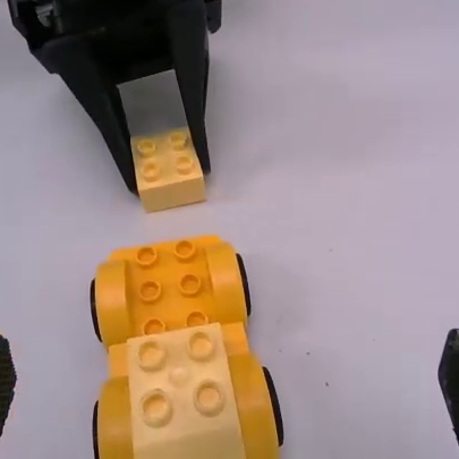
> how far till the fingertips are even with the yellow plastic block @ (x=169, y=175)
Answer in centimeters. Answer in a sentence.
The forward offset of the yellow plastic block @ (x=169, y=175) from the gripper's fingertips along the tool axis is 12.9 cm.
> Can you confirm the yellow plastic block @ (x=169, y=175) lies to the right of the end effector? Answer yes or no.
no
